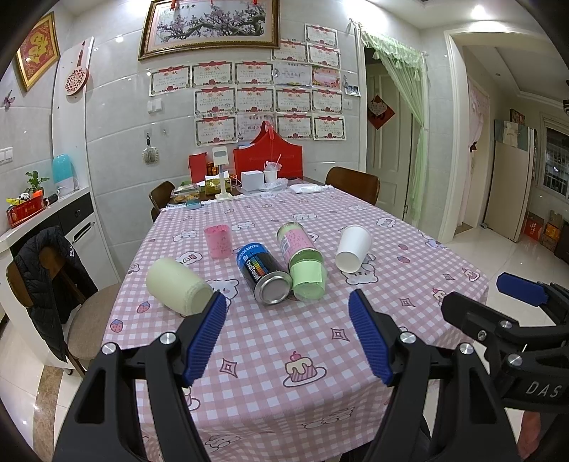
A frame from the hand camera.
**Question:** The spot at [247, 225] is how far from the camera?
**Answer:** About 26in.

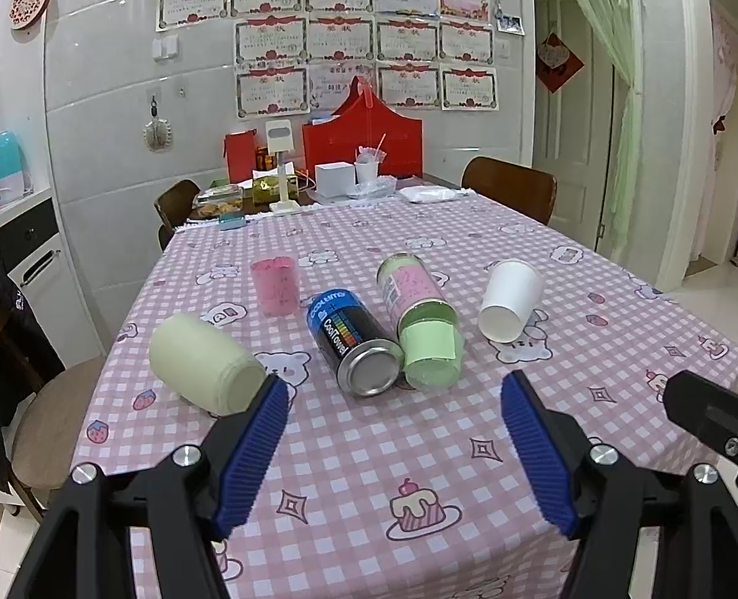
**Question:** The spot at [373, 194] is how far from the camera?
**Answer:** About 40in.

